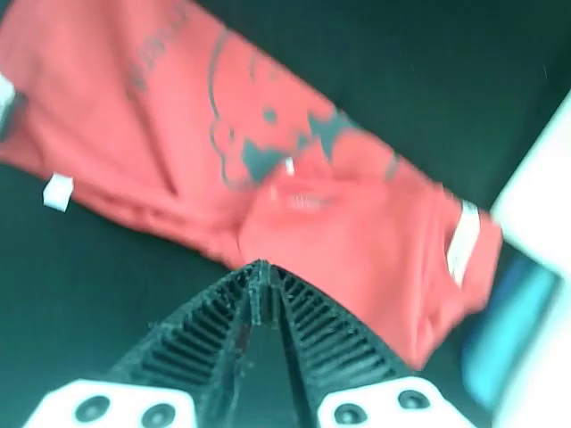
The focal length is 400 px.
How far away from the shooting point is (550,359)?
0.237m

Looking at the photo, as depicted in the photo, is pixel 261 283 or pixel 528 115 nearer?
pixel 261 283

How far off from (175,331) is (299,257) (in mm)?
177

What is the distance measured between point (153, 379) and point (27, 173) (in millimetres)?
246

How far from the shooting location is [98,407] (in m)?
0.073

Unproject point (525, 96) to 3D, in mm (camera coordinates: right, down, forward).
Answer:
(176, -80, 293)

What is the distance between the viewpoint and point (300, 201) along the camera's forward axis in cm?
27.8

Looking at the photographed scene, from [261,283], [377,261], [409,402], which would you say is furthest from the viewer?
[377,261]

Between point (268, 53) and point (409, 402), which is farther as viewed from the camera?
point (268, 53)

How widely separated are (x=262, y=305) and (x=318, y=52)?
0.713 feet

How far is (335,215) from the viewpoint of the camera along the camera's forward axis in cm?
27.6

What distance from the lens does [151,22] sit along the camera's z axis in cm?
27.0

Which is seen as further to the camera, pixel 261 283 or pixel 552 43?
pixel 552 43

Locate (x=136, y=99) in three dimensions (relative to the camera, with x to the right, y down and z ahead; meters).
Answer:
(-0.096, -0.073, 0.273)

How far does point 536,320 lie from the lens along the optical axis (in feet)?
0.845

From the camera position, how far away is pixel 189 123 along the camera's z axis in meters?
0.276

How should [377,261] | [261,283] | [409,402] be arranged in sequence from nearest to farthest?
[409,402]
[261,283]
[377,261]

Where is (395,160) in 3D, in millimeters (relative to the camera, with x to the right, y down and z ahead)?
(80, -32, 282)

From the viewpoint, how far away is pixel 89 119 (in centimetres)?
27.5

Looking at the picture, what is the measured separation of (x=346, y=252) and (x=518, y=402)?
0.432 ft

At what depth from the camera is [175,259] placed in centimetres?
28.1

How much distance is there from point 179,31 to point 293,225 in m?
0.152

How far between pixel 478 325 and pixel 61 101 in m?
0.321
